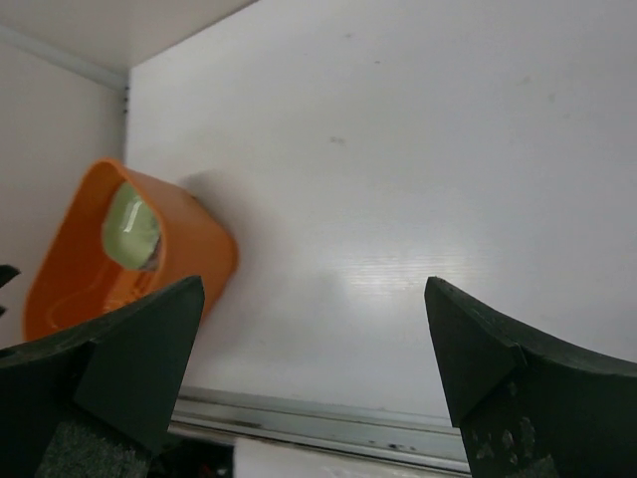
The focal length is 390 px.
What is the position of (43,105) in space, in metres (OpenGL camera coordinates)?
(-0.593, 0.274, -0.806)

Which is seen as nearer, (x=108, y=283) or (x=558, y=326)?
(x=558, y=326)

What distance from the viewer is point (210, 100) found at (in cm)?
75.4

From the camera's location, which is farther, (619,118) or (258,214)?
(258,214)

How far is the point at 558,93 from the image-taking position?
447 millimetres

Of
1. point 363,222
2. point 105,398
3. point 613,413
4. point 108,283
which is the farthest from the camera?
point 108,283

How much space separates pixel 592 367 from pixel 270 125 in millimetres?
653

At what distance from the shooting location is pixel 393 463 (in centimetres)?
49.1

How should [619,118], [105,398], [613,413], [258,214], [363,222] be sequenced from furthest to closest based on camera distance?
[258,214] → [363,222] → [619,118] → [105,398] → [613,413]

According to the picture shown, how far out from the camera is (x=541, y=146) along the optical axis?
449 millimetres

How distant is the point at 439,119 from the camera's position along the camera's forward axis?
51.6 cm

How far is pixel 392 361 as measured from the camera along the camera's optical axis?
0.510 meters

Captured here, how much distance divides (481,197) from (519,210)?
4.6cm

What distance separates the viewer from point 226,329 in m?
0.663

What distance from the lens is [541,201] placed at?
443 mm

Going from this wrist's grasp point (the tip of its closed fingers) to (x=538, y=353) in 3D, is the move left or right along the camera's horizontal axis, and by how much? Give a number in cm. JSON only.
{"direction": "right", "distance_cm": 4.8}

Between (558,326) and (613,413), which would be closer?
(613,413)

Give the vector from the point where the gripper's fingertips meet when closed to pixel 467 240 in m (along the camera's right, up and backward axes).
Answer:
(0.178, 0.014, -0.331)

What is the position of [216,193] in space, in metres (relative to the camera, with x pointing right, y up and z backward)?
(-0.202, 0.077, -0.712)

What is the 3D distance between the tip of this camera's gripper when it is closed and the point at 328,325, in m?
0.429

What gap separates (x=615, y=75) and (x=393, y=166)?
0.265 m

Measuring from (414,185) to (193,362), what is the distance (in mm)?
491

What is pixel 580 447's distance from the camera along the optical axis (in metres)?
0.061

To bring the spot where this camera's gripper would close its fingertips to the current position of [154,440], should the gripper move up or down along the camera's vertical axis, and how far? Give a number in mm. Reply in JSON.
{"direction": "down", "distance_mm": 39}

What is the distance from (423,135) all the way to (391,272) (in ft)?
0.618

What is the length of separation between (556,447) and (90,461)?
0.092 metres

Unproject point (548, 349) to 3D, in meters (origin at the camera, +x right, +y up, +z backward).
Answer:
(0.046, -0.023, -0.080)
